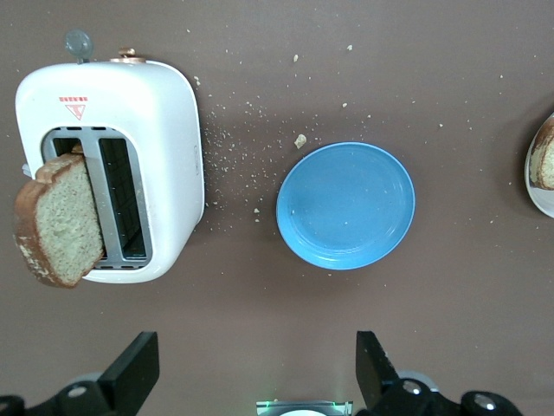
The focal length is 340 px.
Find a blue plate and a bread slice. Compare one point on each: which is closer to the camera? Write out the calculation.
Blue plate: at (347, 198), depth ≈ 49.2 cm
Bread slice: at (58, 234), depth ≈ 28.1 cm
Compare the depths: 28.1 < 49.2
Answer: bread slice
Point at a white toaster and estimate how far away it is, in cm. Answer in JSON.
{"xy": [130, 110], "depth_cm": 29.1}
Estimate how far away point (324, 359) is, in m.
0.63
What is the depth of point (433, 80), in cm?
43.2
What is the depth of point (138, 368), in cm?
12.9
